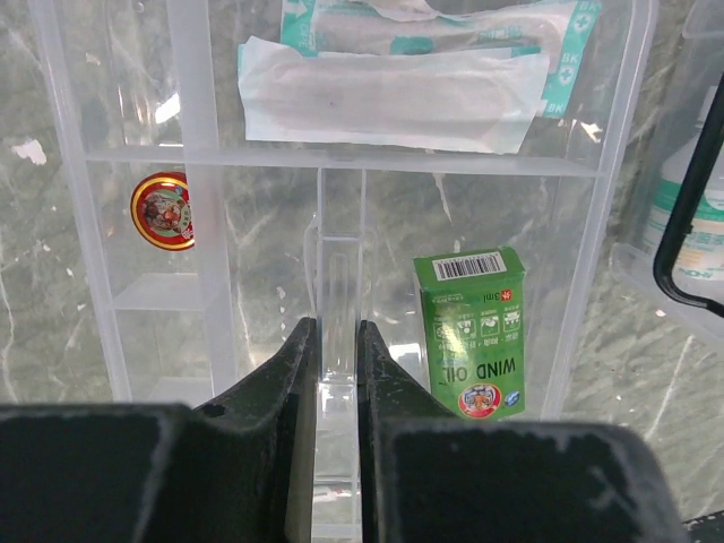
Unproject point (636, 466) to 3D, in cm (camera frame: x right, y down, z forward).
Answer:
(1.9, 1.4, 3.1)

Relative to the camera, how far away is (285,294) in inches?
9.77

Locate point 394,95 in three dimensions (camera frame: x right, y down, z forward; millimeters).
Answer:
(15, -78, 192)

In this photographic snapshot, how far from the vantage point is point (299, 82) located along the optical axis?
0.602ft

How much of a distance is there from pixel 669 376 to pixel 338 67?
29.6 cm

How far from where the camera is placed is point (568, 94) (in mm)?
208

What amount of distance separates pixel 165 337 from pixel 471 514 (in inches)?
9.98

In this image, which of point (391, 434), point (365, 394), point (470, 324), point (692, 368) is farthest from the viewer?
point (692, 368)

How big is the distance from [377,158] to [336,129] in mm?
24

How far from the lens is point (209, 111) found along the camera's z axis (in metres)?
0.191

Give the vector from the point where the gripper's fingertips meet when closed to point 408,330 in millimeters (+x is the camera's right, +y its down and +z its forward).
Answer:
(28, 15, 117)

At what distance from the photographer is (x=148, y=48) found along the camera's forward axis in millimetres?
193

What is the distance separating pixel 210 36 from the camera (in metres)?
0.193

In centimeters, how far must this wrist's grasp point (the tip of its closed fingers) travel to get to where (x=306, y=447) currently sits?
6.1

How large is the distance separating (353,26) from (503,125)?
82mm

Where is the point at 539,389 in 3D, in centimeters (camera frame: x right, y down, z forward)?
(11.8, 7.6, 29.2)

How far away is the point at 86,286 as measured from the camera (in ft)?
0.772

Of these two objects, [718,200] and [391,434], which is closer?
[391,434]

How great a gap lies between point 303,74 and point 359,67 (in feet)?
0.077

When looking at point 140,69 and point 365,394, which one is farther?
point 140,69

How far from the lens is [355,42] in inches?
7.15

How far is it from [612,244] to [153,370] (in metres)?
0.276

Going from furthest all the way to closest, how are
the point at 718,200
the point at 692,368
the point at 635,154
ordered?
the point at 692,368 → the point at 635,154 → the point at 718,200

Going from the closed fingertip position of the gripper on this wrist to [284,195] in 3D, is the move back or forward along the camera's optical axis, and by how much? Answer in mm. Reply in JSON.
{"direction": "forward", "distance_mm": 76}

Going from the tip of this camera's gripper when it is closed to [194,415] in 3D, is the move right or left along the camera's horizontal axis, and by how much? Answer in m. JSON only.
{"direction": "left", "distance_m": 0.016}

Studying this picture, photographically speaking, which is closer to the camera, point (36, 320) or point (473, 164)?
point (473, 164)

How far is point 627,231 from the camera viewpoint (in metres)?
0.253
